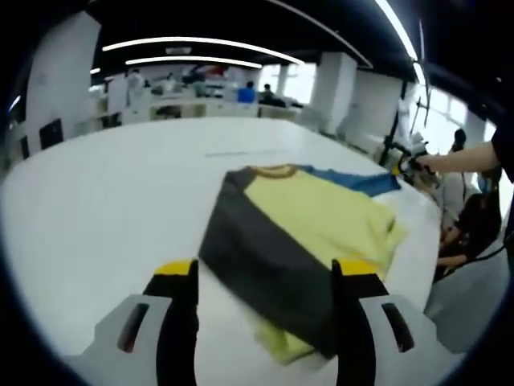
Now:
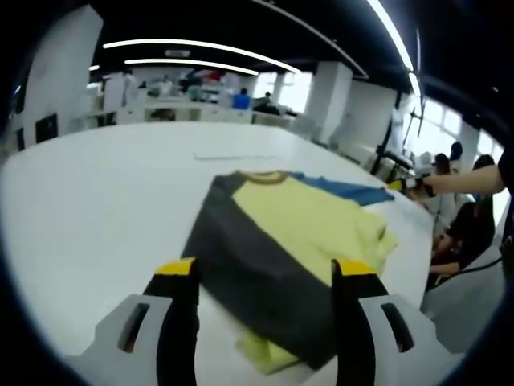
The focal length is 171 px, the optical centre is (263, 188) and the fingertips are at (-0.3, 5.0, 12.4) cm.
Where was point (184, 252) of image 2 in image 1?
[201, 249]
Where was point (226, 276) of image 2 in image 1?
[243, 270]
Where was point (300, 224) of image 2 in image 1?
[312, 217]
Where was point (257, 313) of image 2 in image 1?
[273, 305]
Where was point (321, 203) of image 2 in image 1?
[332, 196]
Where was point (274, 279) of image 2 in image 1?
[288, 272]
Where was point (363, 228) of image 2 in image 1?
[373, 220]
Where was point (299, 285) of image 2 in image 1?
[313, 277]
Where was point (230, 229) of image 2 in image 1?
[244, 224]
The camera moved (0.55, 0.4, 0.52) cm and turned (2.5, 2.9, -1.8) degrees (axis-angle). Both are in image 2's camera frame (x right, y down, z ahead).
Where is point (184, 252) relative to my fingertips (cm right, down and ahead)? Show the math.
Match in image 1: (201, 249)
Lens distortion: too large to triangulate
Estimated depth ≈ 17.8 cm
Right of the camera ≈ -9.5 cm
Down from the camera ≈ 7.7 cm
From the fingertips = (right, down, depth) - fingertips = (-9.5, 7.7, 17.8) - (-0.3, 5.0, 12.4) = (-9.2, 2.7, 5.4) cm
Between the fingers? no
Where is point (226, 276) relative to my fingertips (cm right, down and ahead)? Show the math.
Match in image 1: (243, 270)
Lens distortion: too large to triangulate
Estimated depth ≈ 16.4 cm
Right of the camera ≈ -4.0 cm
Down from the camera ≈ 9.4 cm
From the fingertips = (right, down, depth) - fingertips = (-4.0, 9.4, 16.4) - (-0.3, 5.0, 12.4) = (-3.7, 4.4, 4.0) cm
Between the fingers? no
